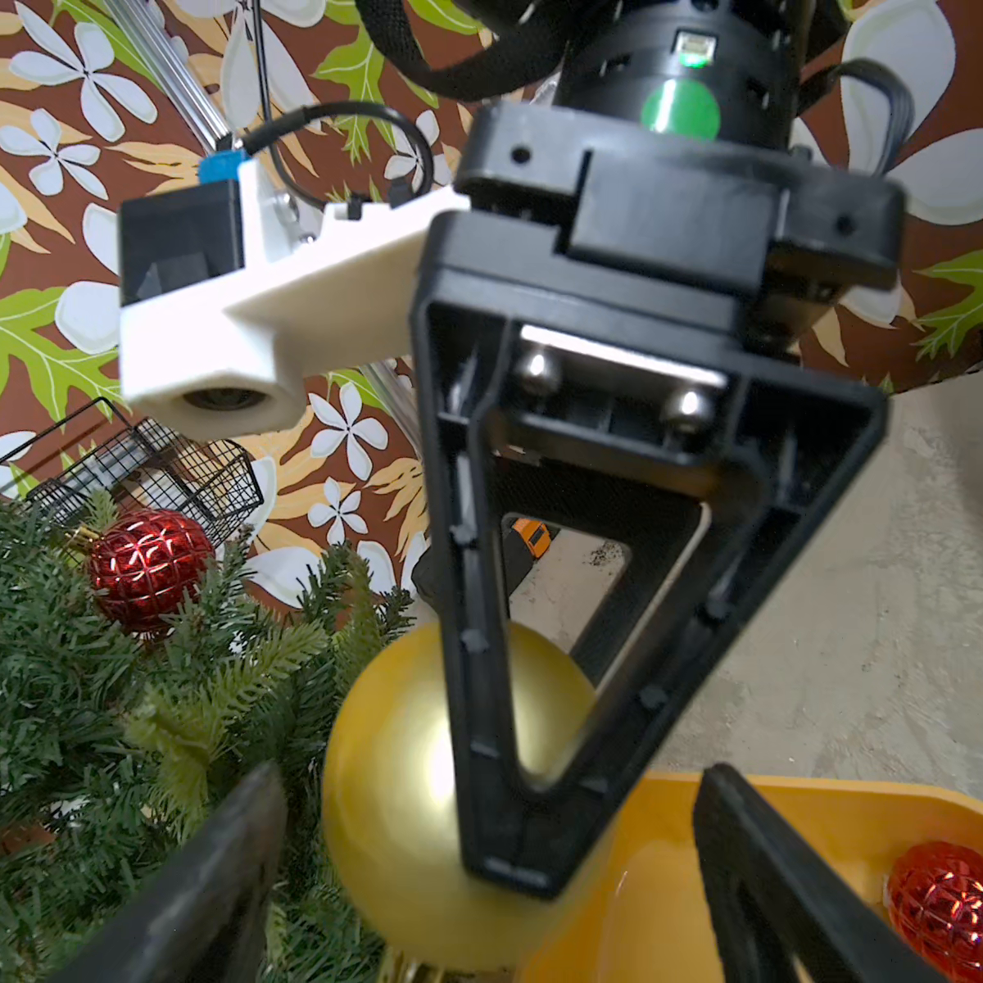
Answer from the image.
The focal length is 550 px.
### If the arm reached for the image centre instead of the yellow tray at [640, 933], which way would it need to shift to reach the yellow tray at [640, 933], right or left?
right

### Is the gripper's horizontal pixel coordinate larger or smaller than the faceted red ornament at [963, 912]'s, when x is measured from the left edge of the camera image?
smaller

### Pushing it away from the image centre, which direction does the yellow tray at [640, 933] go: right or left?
right

